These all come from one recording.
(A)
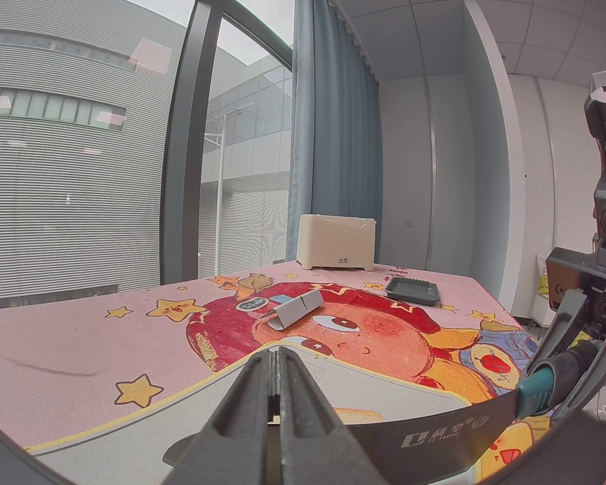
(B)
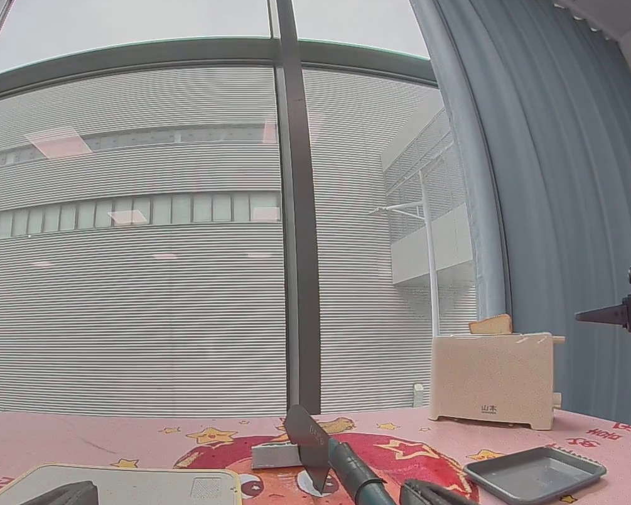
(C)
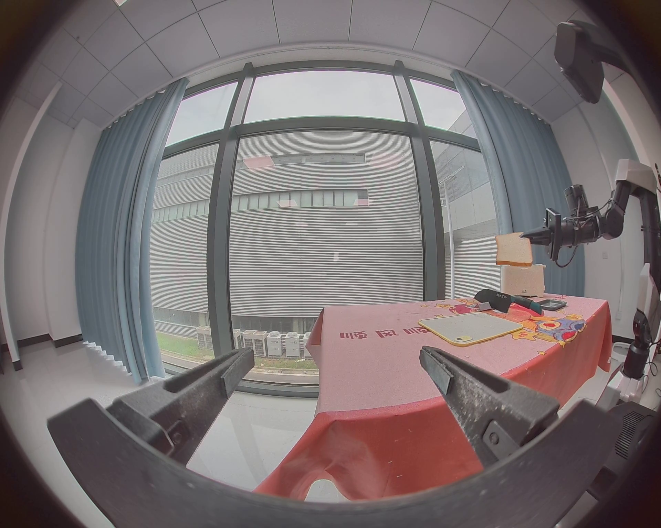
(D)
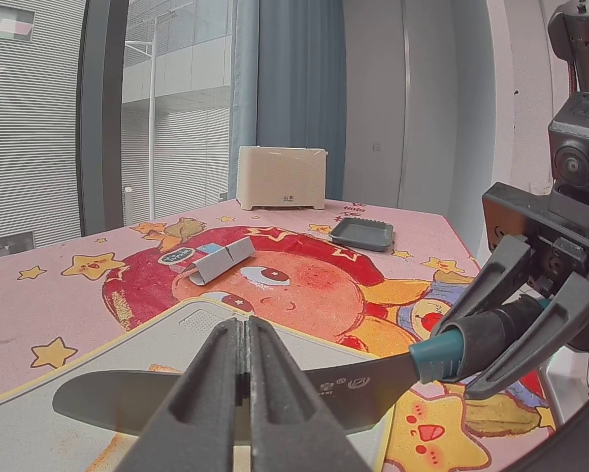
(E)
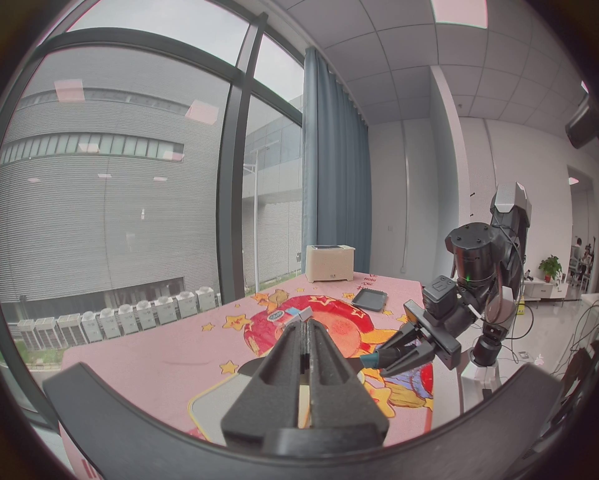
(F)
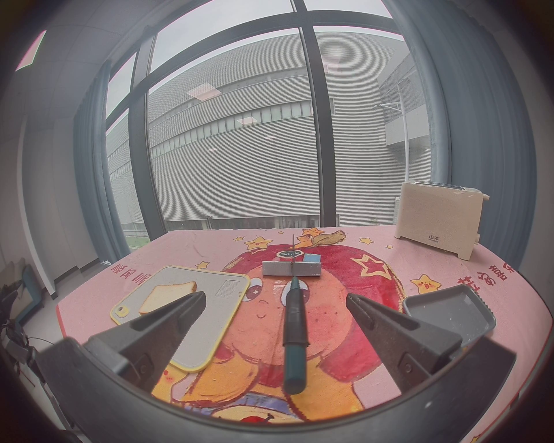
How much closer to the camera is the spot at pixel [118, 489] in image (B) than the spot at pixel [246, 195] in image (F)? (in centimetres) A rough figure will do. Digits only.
76
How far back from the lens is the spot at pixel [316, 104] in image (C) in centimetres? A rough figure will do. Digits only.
121
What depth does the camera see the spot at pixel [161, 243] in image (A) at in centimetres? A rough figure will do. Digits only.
74
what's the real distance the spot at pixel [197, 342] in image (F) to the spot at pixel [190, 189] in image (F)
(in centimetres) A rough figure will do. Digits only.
117
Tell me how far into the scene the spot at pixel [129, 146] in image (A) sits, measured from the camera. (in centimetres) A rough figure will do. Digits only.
58
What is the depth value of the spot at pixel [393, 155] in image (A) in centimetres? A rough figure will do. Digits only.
281
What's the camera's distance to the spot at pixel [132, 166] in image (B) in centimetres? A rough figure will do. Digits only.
108
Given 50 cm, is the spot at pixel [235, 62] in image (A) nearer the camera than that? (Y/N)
N
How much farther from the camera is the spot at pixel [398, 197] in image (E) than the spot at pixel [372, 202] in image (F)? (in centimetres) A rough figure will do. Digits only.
180
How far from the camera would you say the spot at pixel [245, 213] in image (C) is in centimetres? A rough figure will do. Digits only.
121
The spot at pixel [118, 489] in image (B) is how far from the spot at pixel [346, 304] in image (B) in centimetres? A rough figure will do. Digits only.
92
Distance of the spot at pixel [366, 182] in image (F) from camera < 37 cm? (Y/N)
N
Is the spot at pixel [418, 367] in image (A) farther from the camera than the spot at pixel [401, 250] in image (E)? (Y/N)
N
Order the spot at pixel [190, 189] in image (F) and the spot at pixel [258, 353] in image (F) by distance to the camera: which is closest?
spot at pixel [258, 353] in image (F)
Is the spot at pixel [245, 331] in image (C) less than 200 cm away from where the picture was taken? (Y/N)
Y
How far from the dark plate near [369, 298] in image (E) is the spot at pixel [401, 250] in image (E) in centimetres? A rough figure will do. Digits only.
266
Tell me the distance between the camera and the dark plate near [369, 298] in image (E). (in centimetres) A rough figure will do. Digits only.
58
